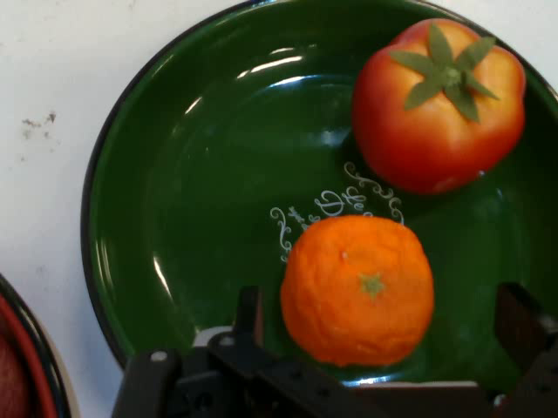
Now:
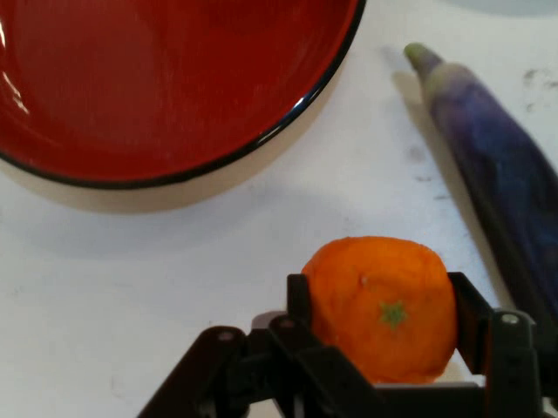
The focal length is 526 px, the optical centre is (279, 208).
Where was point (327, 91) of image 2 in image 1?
out of view
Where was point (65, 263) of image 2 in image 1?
out of view
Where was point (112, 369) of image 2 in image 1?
out of view
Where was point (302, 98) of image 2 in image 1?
out of view
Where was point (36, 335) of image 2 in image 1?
out of view
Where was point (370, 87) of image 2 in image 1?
out of view
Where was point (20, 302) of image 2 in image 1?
out of view
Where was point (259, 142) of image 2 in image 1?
out of view
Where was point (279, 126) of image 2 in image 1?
out of view
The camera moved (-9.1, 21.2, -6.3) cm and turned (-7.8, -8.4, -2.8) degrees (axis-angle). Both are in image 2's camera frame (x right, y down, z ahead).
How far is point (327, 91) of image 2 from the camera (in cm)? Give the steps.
In image 1: out of view, so can't triangulate
Depth by eye ≈ 28.9 cm
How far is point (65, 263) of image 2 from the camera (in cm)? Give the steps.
In image 1: out of view, so can't triangulate
Depth by eye ≈ 28.5 cm
